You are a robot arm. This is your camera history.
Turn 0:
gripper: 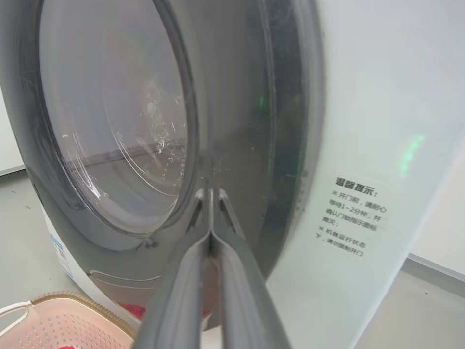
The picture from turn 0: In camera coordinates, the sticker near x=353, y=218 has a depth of 14 cm.
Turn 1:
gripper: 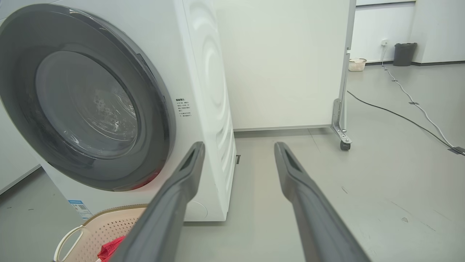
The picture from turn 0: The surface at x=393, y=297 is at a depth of 60 cm.
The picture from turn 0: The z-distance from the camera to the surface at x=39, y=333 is 30 cm.
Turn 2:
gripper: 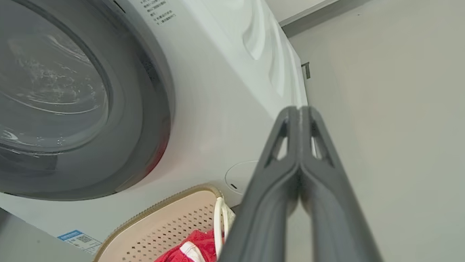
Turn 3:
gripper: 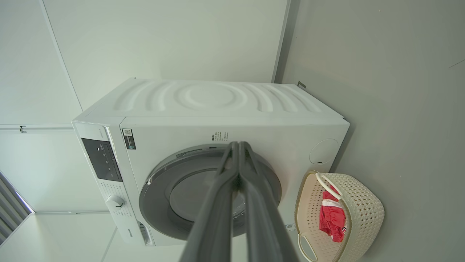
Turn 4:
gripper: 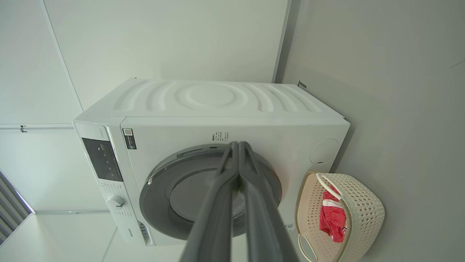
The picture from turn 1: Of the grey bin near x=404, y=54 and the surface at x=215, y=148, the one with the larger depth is the grey bin near x=404, y=54.
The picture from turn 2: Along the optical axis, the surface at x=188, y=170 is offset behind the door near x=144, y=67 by 18 cm.
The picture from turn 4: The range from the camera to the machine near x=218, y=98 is 65 cm.
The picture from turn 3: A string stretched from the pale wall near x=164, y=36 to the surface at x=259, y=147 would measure 78 cm.
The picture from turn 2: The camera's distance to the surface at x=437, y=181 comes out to 48 cm.
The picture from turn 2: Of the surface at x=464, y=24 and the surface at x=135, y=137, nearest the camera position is the surface at x=135, y=137.
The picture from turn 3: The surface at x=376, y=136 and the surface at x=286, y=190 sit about 31 cm from each other.
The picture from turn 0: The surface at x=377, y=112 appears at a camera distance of 13 cm.
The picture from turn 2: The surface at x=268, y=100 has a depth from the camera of 53 cm.
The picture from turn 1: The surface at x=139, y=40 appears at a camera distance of 35 cm.
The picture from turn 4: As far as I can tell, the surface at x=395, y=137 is 42 cm from the camera.
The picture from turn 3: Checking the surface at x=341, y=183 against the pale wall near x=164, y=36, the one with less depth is the surface at x=341, y=183.
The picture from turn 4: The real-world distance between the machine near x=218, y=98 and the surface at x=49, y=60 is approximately 116 cm.
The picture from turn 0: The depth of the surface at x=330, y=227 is 15 cm.
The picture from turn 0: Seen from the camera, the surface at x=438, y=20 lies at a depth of 11 cm.
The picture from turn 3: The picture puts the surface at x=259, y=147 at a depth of 52 cm.
